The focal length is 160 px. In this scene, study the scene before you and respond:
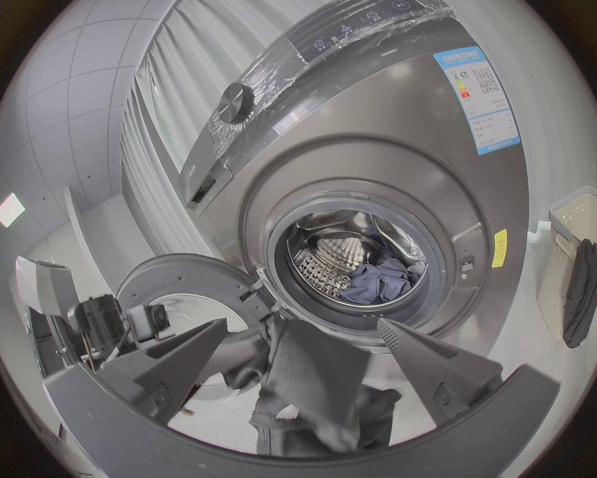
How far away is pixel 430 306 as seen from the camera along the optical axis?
205 millimetres

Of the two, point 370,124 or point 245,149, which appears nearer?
point 370,124

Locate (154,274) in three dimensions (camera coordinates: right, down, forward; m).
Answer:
(-0.307, 0.077, 0.265)

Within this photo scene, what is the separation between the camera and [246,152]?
21.4cm

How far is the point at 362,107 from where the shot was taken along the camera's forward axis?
0.130 metres

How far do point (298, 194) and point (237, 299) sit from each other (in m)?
0.262

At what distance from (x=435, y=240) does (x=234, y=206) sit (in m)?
0.322

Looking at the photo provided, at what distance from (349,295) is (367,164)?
35.7 centimetres

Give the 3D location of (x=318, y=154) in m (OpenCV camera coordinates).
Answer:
(0.024, -0.102, 0.183)

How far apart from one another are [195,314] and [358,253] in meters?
0.532

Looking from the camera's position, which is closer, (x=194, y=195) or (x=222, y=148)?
(x=222, y=148)

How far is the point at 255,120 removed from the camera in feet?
0.582

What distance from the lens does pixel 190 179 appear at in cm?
30.4

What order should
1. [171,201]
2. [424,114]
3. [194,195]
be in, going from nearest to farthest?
1. [424,114]
2. [194,195]
3. [171,201]

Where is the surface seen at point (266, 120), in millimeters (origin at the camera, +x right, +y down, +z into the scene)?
(-42, -150, 176)

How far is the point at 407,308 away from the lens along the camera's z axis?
0.272 m

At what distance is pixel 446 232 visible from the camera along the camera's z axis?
0.156 meters

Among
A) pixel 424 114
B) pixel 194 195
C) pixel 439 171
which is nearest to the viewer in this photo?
pixel 424 114

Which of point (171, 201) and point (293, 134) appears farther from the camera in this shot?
point (171, 201)

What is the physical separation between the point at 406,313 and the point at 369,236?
0.283 meters

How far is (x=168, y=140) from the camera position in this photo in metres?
1.010

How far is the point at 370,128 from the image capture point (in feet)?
0.454

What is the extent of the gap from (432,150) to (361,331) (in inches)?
13.99
